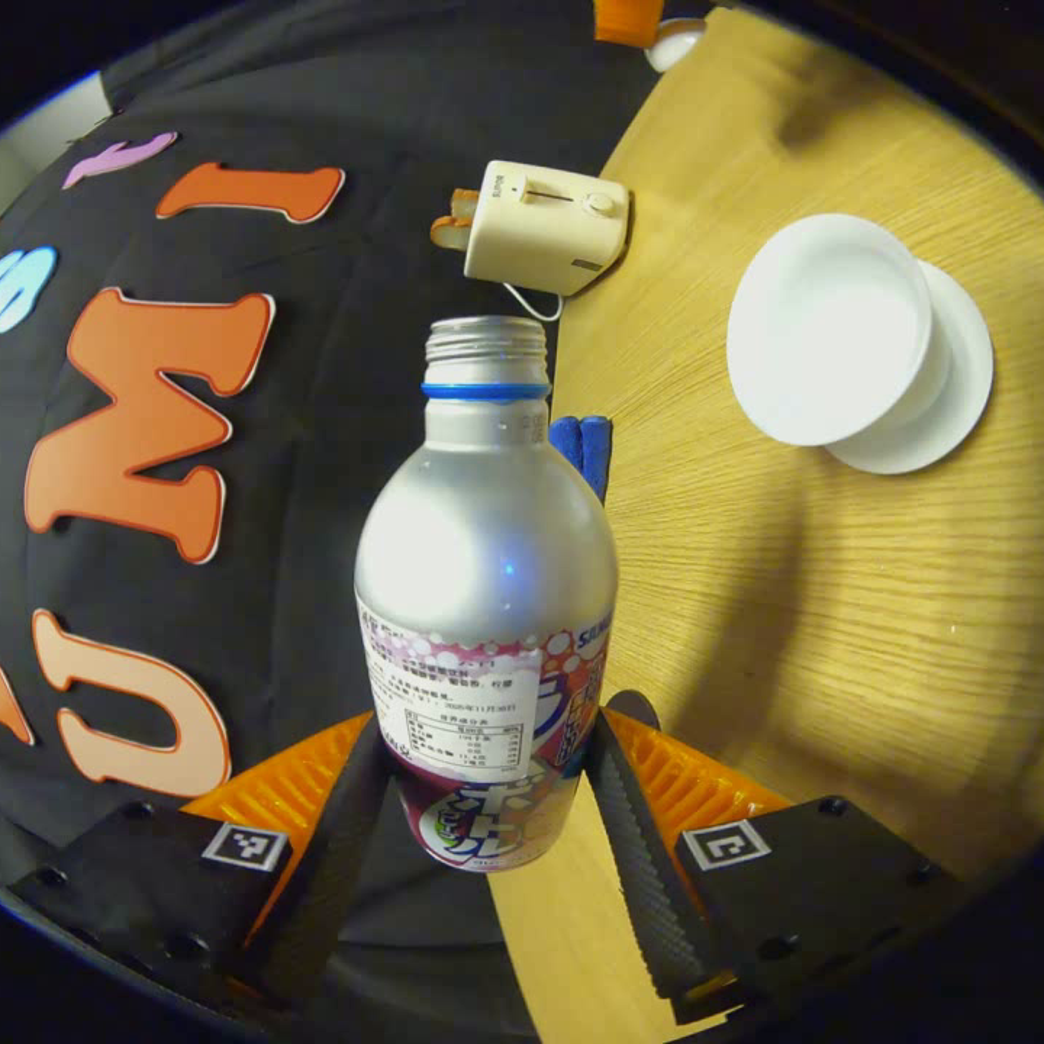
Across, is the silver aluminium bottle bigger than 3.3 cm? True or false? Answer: true
